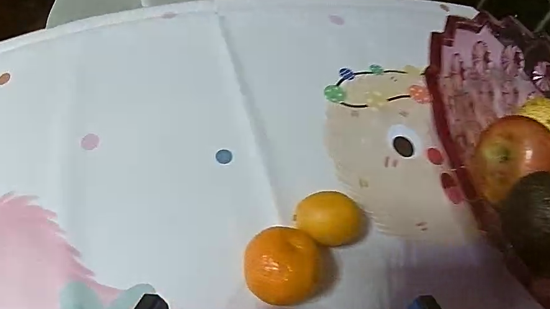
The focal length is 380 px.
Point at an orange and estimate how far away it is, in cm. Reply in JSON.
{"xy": [279, 256], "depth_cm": 18.1}
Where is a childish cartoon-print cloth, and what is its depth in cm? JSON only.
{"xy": [52, 177], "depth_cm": 21.0}
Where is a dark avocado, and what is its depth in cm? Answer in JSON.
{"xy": [545, 219], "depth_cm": 16.5}
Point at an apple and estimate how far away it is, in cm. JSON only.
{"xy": [514, 147], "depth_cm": 21.1}
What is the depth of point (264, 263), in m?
0.180
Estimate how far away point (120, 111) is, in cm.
23.8
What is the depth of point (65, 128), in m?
0.226
